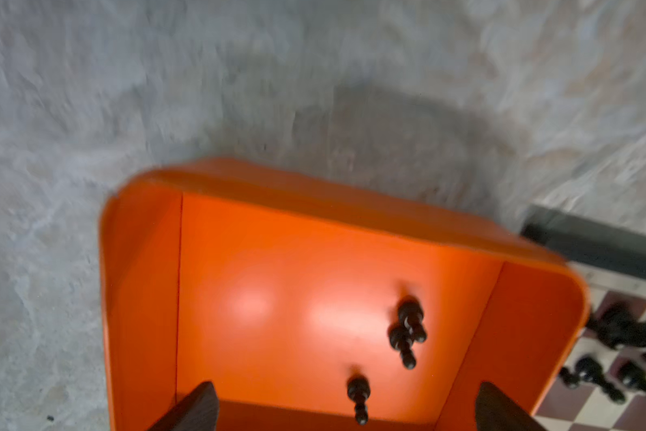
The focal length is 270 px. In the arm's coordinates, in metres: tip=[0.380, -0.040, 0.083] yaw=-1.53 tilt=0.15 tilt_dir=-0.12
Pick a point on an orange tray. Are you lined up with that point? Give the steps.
Orange tray: pixel (260, 267)
Going straight down, the gripper lands at: (339, 289)
Offset right in the image ≈ -0.045 m
Offset up in the image ≈ 0.014 m
Image right, in the arm's axes = (cos(yaw), sin(yaw)) = (cos(-1.53), sin(-1.53)) = (0.041, -0.999)
Image up, in the arm's axes = (-sin(yaw), cos(yaw)) = (0.999, 0.041)
Move = offset right × image right + offset up × image up = -0.045 × (0.041, -0.999) + 0.014 × (0.999, 0.041) = (0.012, 0.046) m
New position = tip + move = (0.380, -0.040) + (0.012, 0.046) = (0.392, 0.006) m
Distance to move = √(0.012² + 0.046²) = 0.048 m
Lined up (within 0.02 m)? 0.048 ≥ 0.02, so no
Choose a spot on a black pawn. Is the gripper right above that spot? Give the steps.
Black pawn: pixel (590, 374)
Going straight down, the gripper lands at: (339, 289)
Offset right in the image ≈ 0.153 m
Offset up in the image ≈ -0.049 m
Image right, in the arm's axes = (cos(yaw), sin(yaw)) = (cos(-1.53), sin(-1.53)) = (0.041, -0.999)
Image up, in the arm's axes = (-sin(yaw), cos(yaw)) = (0.999, 0.041)
Move = offset right × image right + offset up × image up = 0.153 × (0.041, -0.999) + (-0.049) × (0.999, 0.041) = (-0.043, -0.155) m
New position = tip + move = (0.380, -0.040) + (-0.043, -0.155) = (0.337, -0.195) m
Distance to move = √((-0.043)² + (-0.155)²) = 0.161 m
Lined up (within 0.02 m)? 0.161 ≥ 0.02, so no
